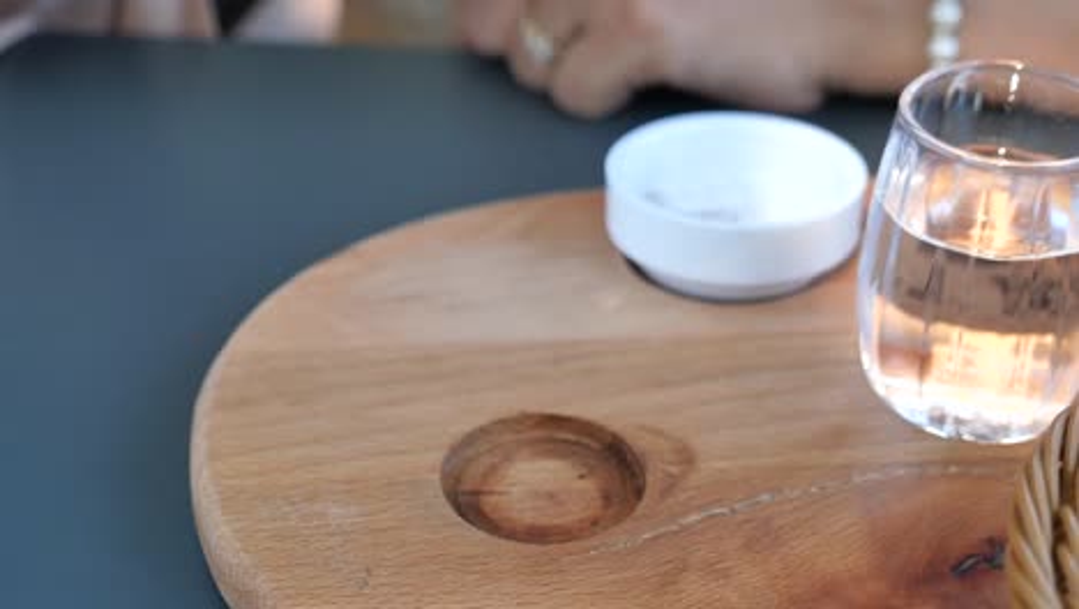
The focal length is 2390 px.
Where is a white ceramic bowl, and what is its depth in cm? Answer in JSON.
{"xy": [734, 201], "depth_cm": 80.1}
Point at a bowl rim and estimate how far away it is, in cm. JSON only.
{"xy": [725, 121], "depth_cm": 80.6}
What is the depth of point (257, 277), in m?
0.791
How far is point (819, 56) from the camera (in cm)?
87.9
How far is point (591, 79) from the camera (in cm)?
88.0
